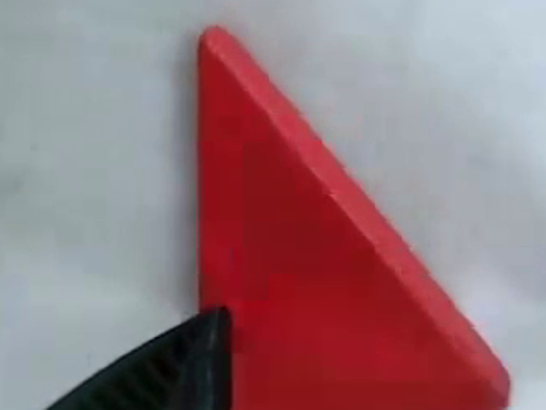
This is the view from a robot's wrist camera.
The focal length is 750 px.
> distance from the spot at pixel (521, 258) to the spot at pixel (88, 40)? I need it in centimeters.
7.4 centimeters
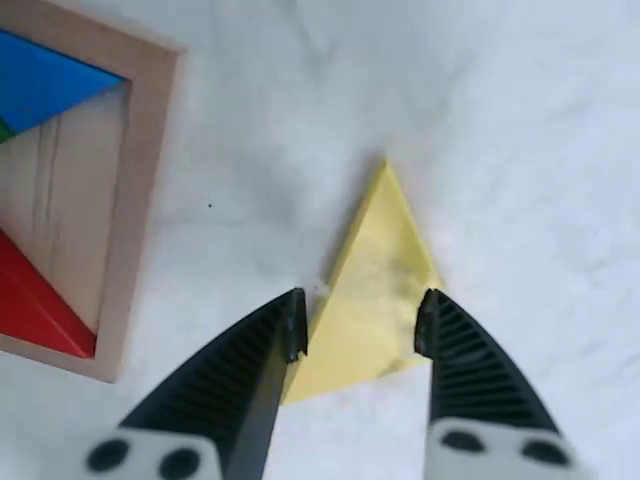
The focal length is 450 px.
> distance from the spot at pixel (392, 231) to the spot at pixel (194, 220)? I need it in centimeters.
6.3 centimeters
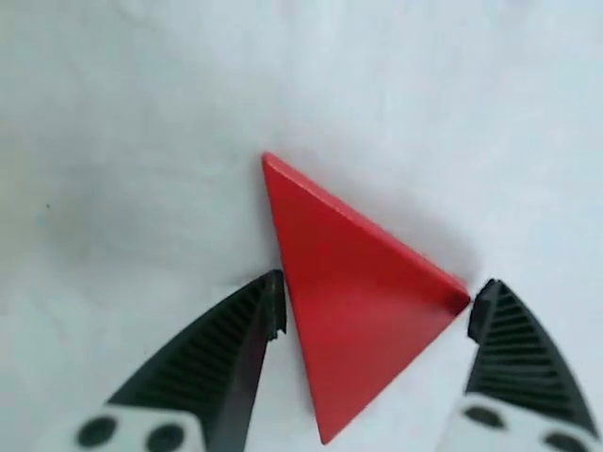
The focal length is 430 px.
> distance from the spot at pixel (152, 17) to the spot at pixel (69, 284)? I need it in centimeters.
7.9 centimeters
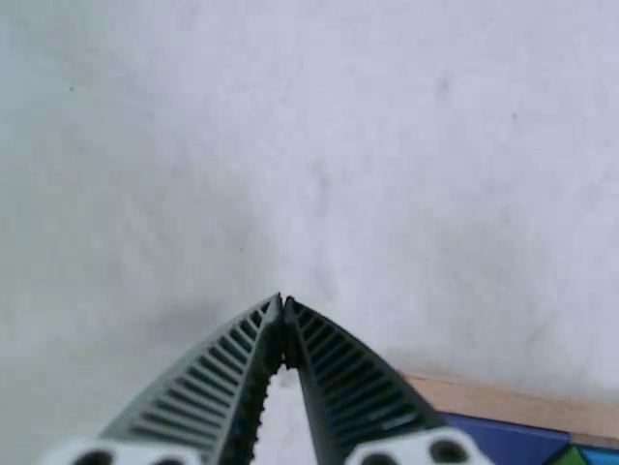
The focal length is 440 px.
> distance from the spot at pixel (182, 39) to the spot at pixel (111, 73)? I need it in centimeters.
2.3 centimeters
